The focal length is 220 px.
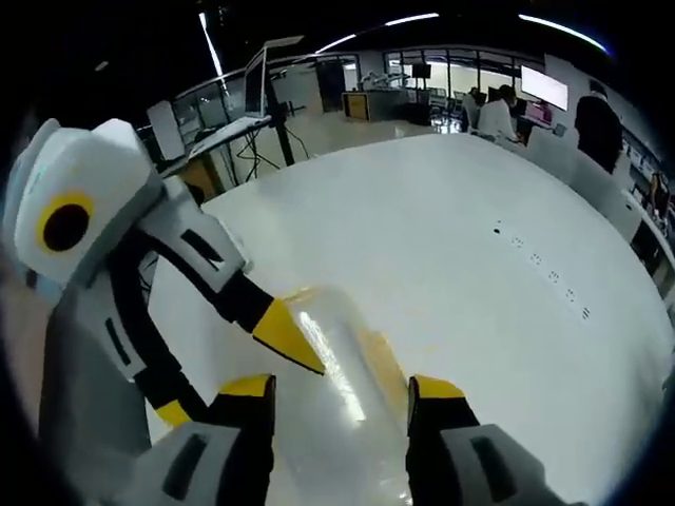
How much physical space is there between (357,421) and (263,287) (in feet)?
0.645

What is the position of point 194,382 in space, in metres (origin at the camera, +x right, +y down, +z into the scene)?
(-0.168, 0.129, 0.194)

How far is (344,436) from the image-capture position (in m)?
0.153

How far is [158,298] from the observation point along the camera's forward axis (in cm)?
29.2

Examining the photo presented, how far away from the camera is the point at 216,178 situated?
1674 millimetres

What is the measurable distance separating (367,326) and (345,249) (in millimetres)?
121

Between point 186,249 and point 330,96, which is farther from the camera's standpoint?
point 330,96

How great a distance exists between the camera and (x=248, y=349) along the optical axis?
220 mm

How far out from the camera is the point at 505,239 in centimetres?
28.1

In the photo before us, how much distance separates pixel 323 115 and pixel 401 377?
6462mm

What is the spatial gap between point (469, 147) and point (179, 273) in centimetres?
91.2

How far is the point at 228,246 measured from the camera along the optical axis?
94 mm

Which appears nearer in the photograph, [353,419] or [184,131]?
[353,419]

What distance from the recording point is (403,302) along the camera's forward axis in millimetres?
238

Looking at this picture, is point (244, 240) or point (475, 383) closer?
point (475, 383)

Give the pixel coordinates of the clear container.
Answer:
(338, 369)

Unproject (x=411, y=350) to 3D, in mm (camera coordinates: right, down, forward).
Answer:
(71, 77, 199)

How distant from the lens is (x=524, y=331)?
183 mm
